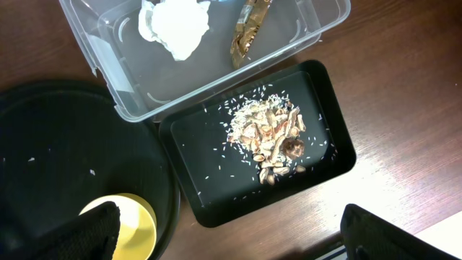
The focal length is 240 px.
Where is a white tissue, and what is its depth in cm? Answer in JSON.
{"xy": [174, 20], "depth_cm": 31.2}
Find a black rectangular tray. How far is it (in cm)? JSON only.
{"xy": [224, 190], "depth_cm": 39.8}
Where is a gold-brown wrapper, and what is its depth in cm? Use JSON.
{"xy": [254, 11], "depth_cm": 35.3}
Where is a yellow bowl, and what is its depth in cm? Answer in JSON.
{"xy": [138, 221], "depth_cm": 38.8}
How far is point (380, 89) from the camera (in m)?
0.403
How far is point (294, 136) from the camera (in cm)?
39.3
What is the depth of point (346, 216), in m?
0.093
